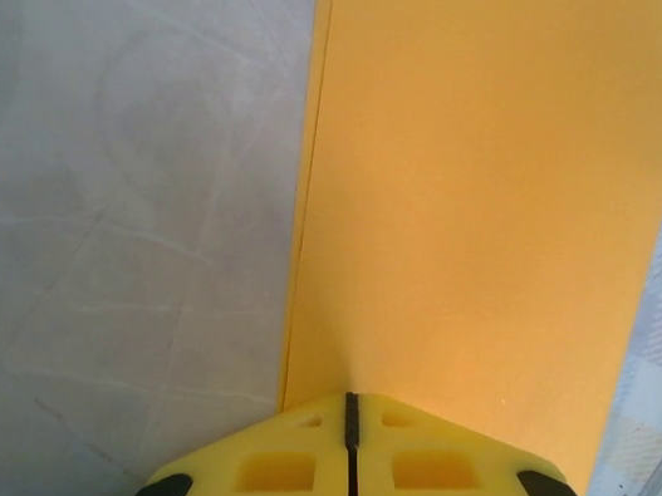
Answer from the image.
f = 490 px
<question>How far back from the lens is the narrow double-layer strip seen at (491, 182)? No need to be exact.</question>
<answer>about 10 centimetres</answer>
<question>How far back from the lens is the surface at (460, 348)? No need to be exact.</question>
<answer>about 11 centimetres</answer>
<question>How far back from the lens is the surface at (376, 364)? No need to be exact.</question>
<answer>about 9 centimetres</answer>
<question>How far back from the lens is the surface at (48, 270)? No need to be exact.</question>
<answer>about 5 centimetres</answer>
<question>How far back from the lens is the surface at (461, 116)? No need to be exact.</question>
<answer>about 9 centimetres</answer>
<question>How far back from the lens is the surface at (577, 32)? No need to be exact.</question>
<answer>about 10 centimetres</answer>
